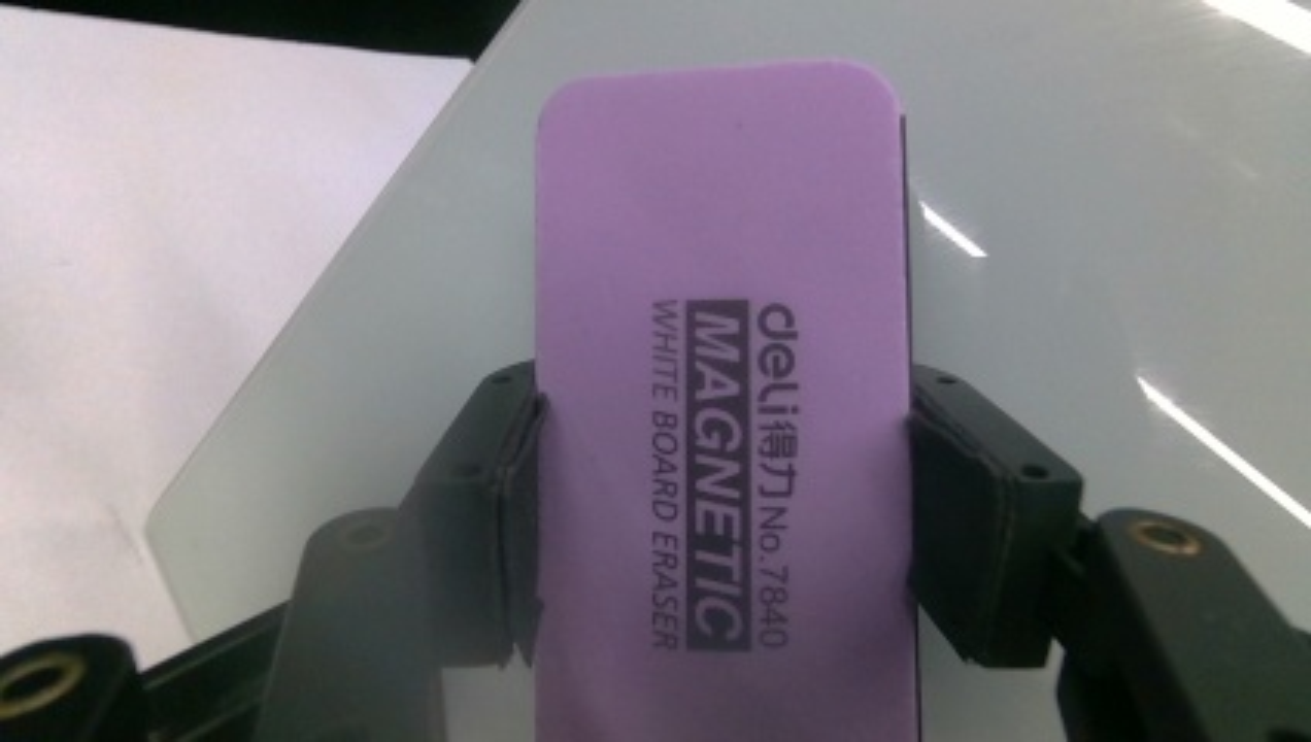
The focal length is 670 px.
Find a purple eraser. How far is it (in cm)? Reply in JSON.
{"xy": [725, 632], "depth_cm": 8.6}
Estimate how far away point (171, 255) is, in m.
0.27
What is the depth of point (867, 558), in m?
0.08
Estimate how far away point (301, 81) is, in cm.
38.7
